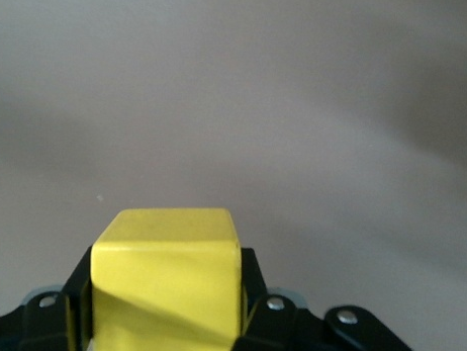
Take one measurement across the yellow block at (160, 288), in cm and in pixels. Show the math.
Physical size ~ 4.9 cm
Edge pixels: (93, 288), (240, 288)
Size in pixels = 240 - 93 = 147 px
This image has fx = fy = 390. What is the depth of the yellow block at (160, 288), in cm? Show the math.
Depth = focal length * physical size / size in pixels = 390 * 4.9 / 147 = 13.0 cm
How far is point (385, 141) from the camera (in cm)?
37.1
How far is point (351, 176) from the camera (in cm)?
37.7
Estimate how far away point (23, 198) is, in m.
0.387
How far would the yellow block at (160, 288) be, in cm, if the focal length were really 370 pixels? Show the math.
Depth = focal length * physical size / size in pixels = 370 * 4.9 / 147 = 12.3 cm
